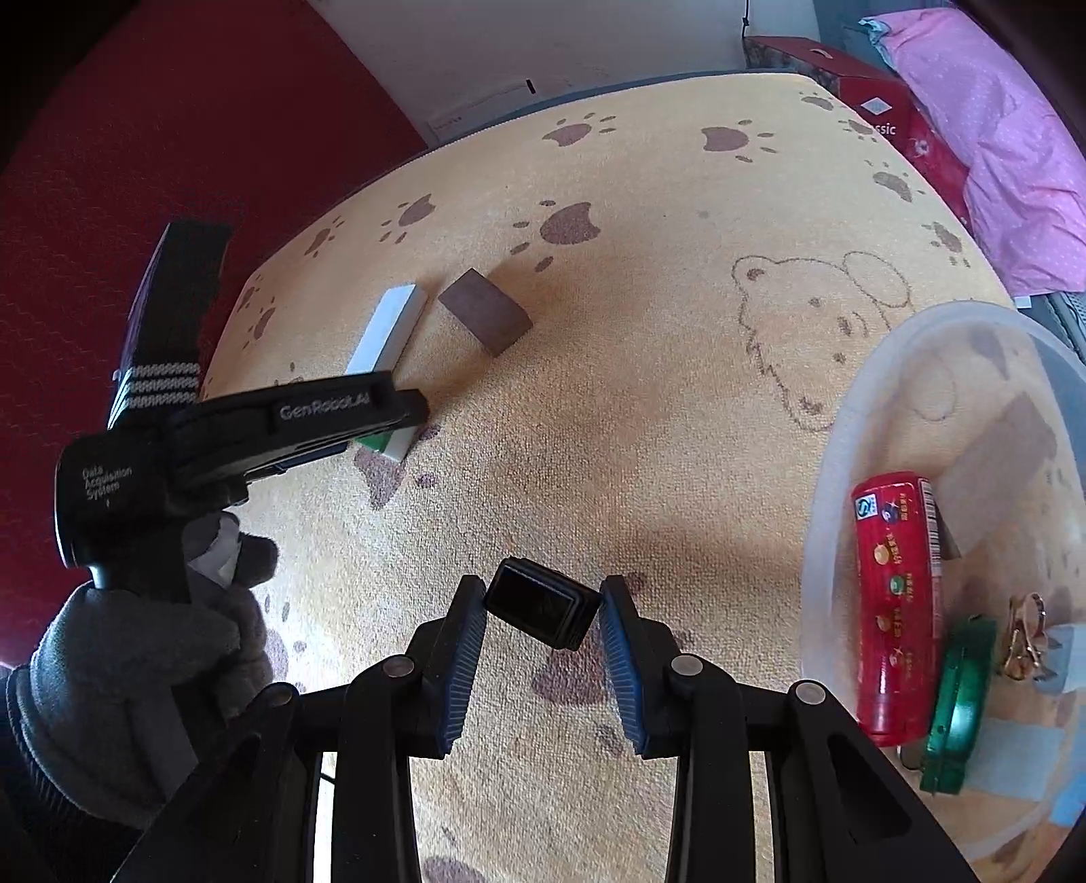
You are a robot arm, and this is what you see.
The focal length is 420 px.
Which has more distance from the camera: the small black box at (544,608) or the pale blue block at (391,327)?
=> The pale blue block.
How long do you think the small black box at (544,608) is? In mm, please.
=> 30 mm.
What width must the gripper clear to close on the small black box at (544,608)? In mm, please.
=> 20 mm.
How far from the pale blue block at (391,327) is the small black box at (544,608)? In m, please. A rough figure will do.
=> 0.20 m.
